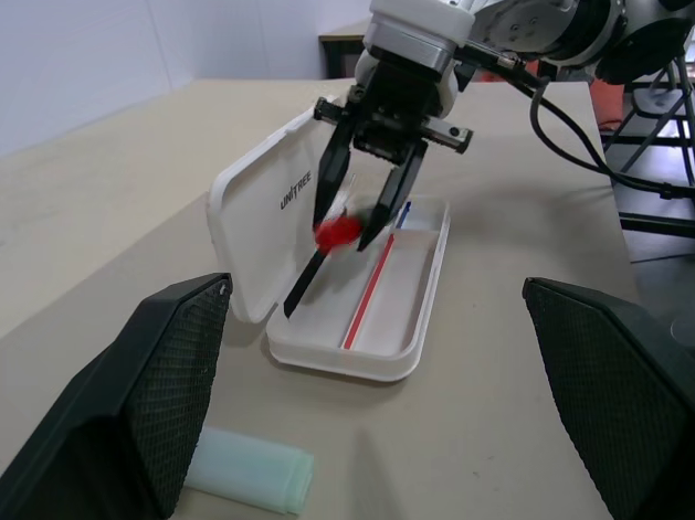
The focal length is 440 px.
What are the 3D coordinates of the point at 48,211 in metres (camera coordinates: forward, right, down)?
(0.436, -0.304, -0.049)

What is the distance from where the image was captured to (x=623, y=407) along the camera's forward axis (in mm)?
67

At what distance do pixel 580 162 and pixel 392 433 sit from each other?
13.66 inches

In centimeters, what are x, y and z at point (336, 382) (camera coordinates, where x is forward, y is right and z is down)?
(21.5, -0.6, 6.1)

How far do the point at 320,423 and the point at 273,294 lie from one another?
0.299 ft

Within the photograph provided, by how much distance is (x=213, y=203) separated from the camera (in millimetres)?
197

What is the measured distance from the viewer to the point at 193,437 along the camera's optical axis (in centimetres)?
7.8

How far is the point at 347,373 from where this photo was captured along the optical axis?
0.217 meters

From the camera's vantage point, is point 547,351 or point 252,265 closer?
point 547,351

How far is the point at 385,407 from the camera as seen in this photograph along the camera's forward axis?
0.199 metres

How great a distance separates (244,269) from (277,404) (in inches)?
2.75

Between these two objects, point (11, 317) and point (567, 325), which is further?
point (11, 317)

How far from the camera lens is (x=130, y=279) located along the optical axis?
0.314m

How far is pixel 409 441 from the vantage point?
18.5 cm

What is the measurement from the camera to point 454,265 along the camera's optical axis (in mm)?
292

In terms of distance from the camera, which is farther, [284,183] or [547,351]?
[284,183]

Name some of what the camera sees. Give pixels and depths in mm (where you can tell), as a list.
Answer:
- tray (421, 279)
- red marker (337, 232): 262 mm

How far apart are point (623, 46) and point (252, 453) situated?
0.334m
